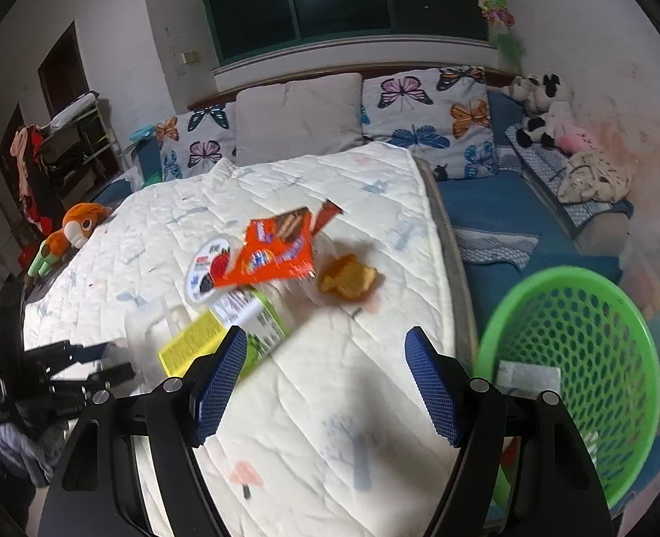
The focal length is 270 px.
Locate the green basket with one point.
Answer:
[586,337]

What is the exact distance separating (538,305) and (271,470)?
306 millimetres

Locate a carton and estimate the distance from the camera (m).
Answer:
(527, 374), 0.284 m

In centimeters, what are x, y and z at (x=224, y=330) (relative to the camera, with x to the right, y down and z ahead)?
(-7.8, 4.6, 18.5)

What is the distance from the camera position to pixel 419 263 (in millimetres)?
273

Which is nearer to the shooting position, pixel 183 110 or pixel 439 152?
pixel 439 152

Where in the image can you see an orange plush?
(73, 234)

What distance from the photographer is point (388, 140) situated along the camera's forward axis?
3.193ft

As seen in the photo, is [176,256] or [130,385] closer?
[130,385]

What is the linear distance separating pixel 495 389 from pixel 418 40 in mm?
1989

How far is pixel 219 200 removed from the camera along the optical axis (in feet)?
1.49

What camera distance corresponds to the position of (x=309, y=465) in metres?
0.15

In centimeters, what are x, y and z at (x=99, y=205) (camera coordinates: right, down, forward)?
(-59.6, -15.8, 49.5)

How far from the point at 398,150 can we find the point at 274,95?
817 millimetres

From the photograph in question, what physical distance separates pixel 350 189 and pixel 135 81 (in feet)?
5.89

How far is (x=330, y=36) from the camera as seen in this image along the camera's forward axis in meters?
1.39

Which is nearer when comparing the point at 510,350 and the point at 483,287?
the point at 510,350

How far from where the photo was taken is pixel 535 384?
26.8 cm

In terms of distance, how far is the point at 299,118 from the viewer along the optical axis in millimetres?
990

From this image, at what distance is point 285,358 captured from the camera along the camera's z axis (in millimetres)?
221
